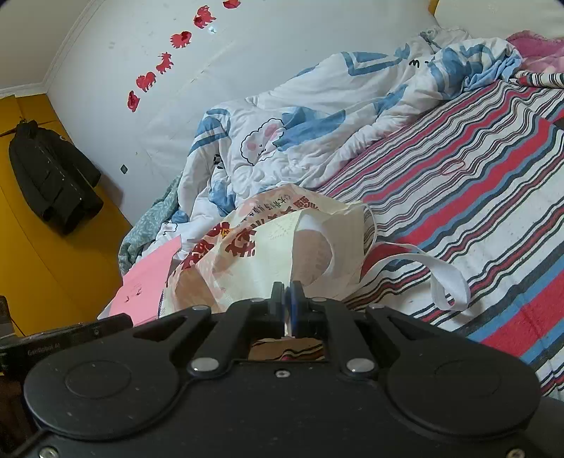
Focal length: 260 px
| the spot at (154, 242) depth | 938 mm. |
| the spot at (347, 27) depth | 1002 mm. |
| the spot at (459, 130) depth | 343 mm. |
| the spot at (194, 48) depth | 1238 mm. |
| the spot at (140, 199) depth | 1834 mm. |
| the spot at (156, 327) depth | 71 mm. |
